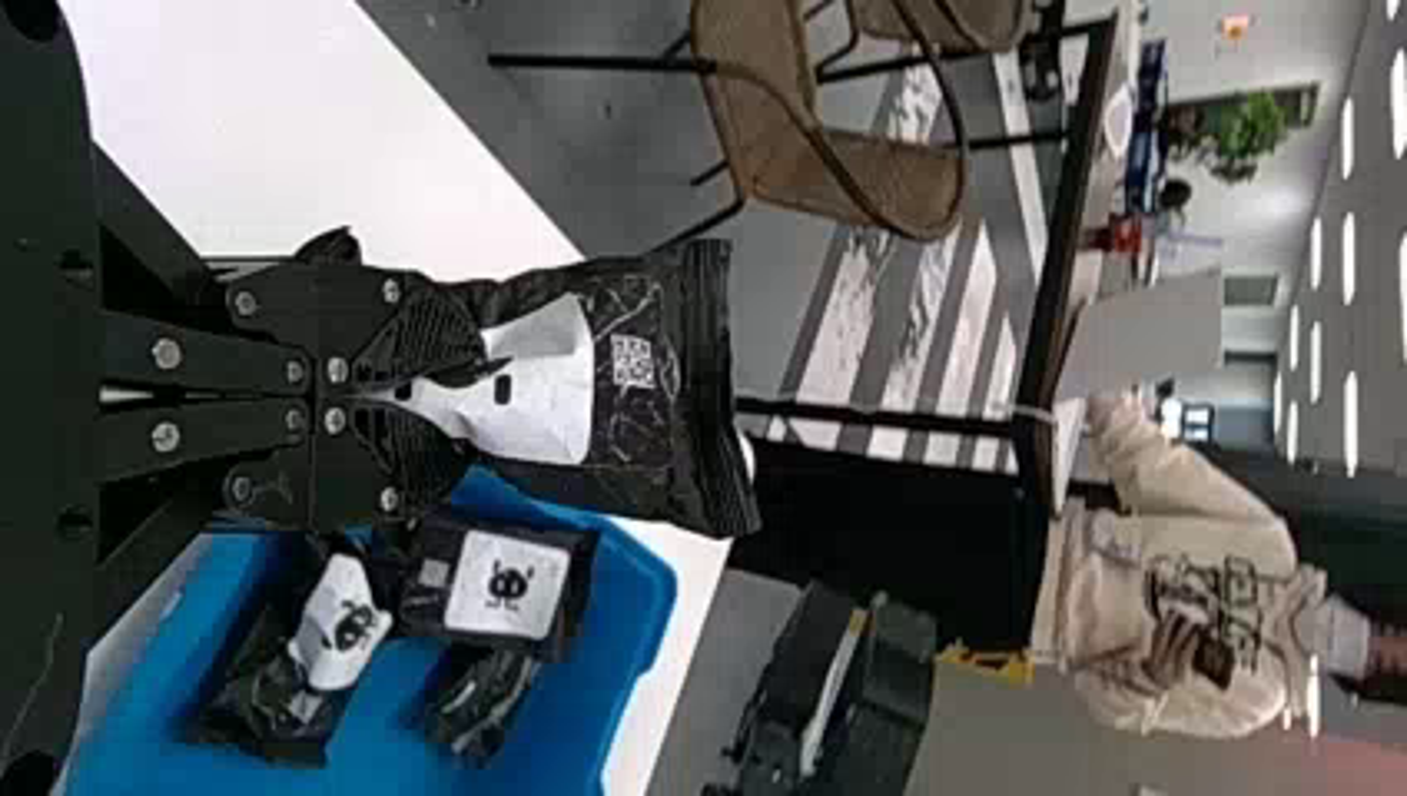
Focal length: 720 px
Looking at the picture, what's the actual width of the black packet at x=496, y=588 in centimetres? I'd estimate 6.9 cm.
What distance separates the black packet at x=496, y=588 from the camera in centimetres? The camera is 42.7 cm from the black packet at x=496, y=588.
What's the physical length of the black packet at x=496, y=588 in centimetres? That's around 11.3 cm.
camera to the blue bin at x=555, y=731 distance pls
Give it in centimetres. Roughly 52.1 cm from the viewpoint.
